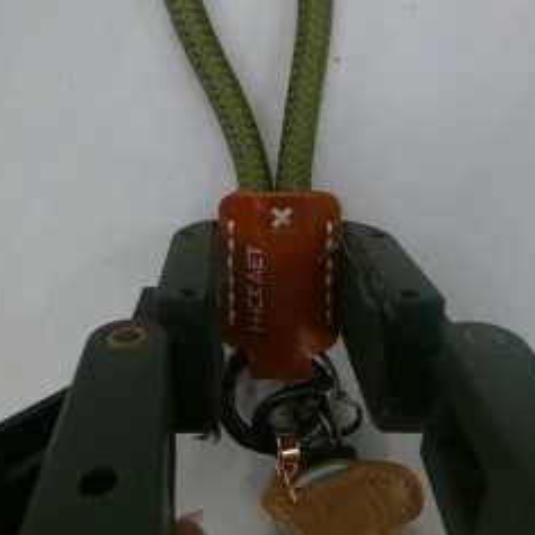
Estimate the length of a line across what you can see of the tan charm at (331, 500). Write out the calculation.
Physical span ≈ 3.7 cm
Endpoints: (262, 500), (423, 500)
Span in pixels = 423 - 262 = 161 px
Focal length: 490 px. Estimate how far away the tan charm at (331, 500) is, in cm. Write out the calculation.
Distance from the camera = focal length × physical span / span in pixels = 490 × 3.7 / 161 = 11.3 cm
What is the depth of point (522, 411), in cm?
6.0
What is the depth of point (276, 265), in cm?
9.0
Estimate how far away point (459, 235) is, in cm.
11.2
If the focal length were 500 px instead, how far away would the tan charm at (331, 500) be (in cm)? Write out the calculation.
Distance from the camera = focal length × physical span / span in pixels = 500 × 3.7 / 161 = 11.5 cm
